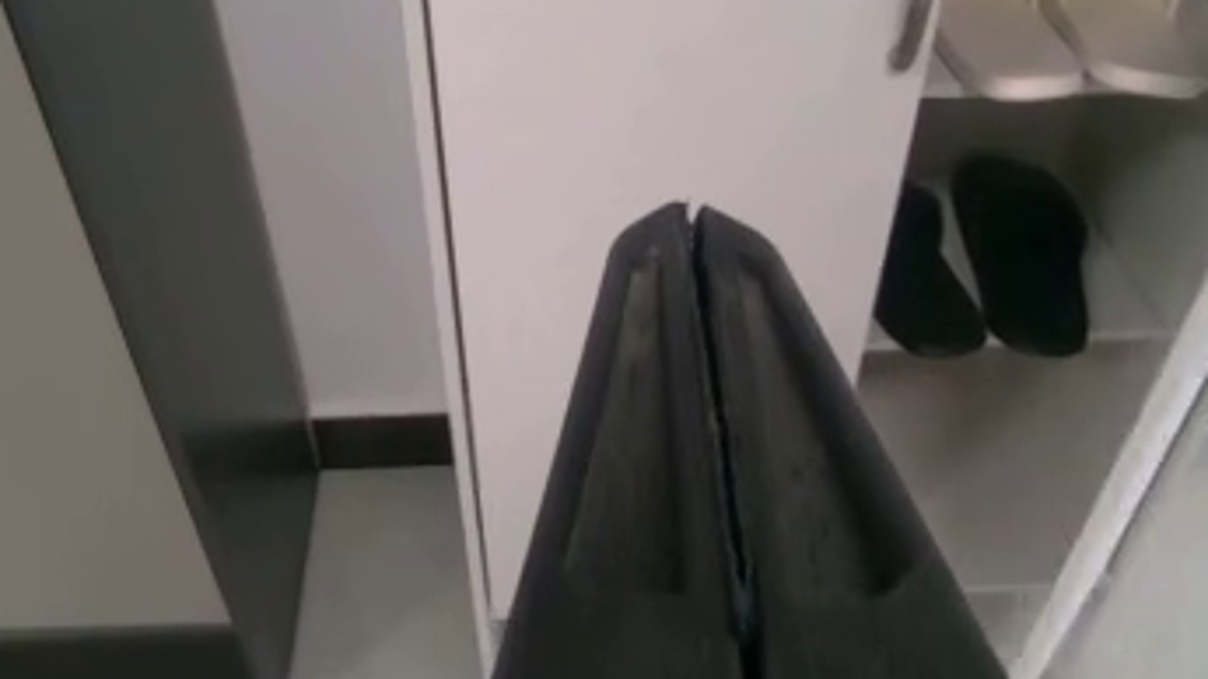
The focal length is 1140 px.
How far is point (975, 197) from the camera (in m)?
0.90
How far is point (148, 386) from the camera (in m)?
0.70
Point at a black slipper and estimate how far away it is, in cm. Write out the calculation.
Position in the image: (1017, 211)
Edges: (971, 257), (1080, 257)
Size in pixels = 1080 - 971 = 109 px
True size ~ 7.9 cm
Distance = focal length * true size / size in pixels = 1140 * 7.9 / 109 = 82.6 cm
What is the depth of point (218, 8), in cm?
84.1
